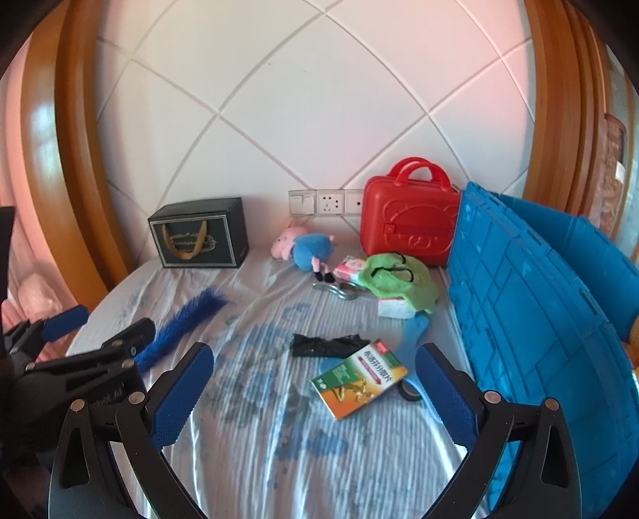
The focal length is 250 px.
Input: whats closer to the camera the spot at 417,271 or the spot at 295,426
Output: spot at 295,426
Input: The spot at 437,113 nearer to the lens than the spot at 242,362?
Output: No
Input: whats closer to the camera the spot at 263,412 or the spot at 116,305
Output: spot at 263,412
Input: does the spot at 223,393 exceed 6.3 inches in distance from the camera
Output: Yes
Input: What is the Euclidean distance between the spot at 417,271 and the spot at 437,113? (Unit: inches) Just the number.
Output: 19.2
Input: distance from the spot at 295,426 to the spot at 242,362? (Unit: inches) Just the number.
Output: 6.5
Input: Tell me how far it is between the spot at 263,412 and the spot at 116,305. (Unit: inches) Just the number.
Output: 22.2
